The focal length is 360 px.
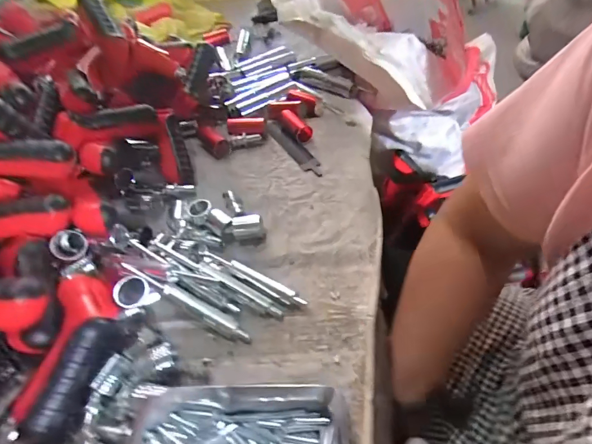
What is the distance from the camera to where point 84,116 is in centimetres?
48.1

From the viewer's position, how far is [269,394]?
0.970 feet

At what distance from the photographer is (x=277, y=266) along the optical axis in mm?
425

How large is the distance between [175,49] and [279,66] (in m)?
0.218

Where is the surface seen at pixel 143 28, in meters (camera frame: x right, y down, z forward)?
(-0.333, -0.427, 0.823)

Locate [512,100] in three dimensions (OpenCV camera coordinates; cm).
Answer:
(15.9, -8.9, 25.0)

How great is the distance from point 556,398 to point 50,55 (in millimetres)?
739

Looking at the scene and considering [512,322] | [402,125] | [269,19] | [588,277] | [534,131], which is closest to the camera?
[588,277]

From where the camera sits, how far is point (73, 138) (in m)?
0.476

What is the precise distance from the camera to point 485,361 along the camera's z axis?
17.61 inches

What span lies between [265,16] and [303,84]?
0.500 m

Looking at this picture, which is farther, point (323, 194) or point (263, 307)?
point (323, 194)

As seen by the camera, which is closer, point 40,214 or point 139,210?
point 40,214

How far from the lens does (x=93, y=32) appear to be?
1.847ft

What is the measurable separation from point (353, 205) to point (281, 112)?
0.793 feet

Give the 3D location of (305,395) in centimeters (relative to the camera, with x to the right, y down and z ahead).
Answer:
(0.8, 14.1, 29.1)

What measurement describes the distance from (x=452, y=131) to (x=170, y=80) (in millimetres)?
573

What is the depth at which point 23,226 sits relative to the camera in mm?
393

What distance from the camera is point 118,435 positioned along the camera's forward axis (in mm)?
313

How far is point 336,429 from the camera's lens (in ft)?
0.900

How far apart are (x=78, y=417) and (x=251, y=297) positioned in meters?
0.175

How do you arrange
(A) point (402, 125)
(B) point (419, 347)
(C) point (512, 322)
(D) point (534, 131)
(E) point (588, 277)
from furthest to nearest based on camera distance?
(A) point (402, 125), (C) point (512, 322), (B) point (419, 347), (D) point (534, 131), (E) point (588, 277)
